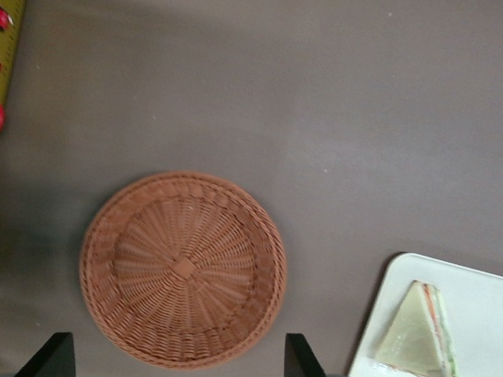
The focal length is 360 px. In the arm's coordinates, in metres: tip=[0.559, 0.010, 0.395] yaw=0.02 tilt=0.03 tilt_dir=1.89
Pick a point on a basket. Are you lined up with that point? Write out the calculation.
Basket: pixel (182, 265)
Spot straight below the gripper: (201, 223)
Offset right in the image ≈ -0.030 m
Offset up in the image ≈ -0.066 m
Image right, in the arm's axes = (cos(yaw), sin(yaw)) = (cos(0.02), sin(0.02)) = (1.000, 0.020)
Image up, in the arm's axes = (-sin(yaw), cos(yaw)) = (-0.020, 1.000)
Move = offset right * image right + offset up * image up = -0.030 * (1.000, 0.020) + (-0.066) * (-0.020, 1.000) = (-0.029, -0.067) m
New position = tip + move = (0.559, 0.010) + (-0.029, -0.067) = (0.530, -0.057) m
Length of the move = sqrt((-0.029)^2 + (-0.067)^2) = 0.073 m
Lined up (within 0.02 m)? 0.073 >= 0.02, so no
